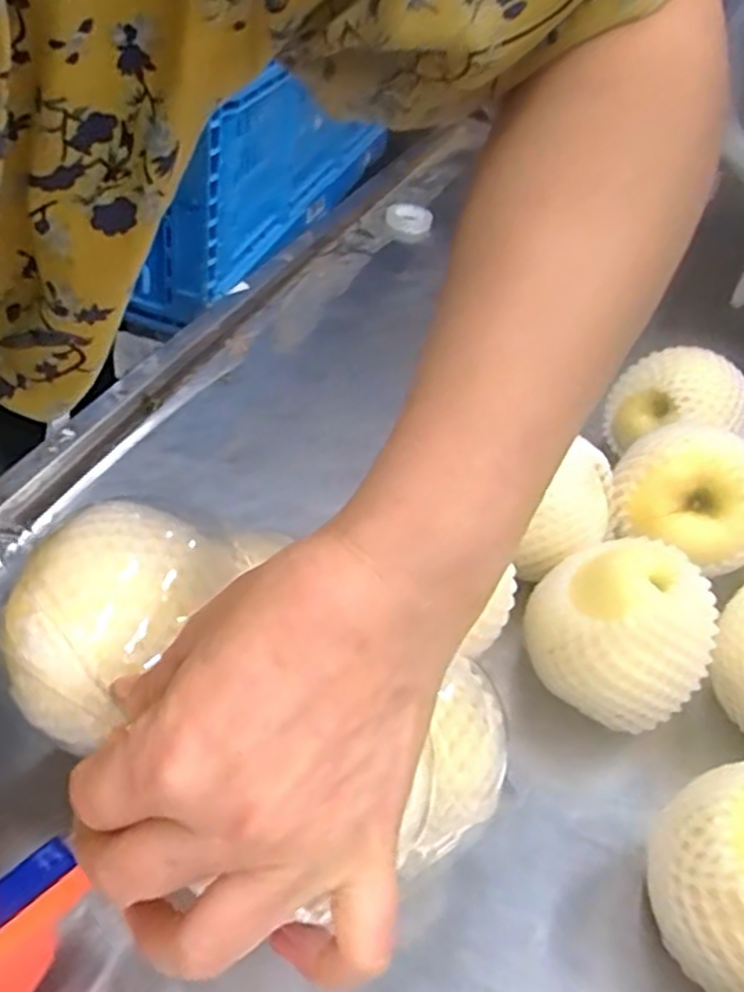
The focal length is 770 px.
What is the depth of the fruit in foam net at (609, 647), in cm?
42.1
